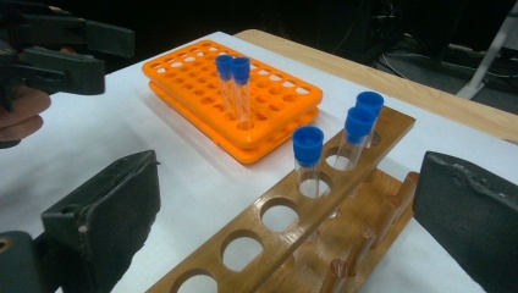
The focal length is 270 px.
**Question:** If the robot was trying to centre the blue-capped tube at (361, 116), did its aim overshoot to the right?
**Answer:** No.

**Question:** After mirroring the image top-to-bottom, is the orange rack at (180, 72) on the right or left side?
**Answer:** Left.

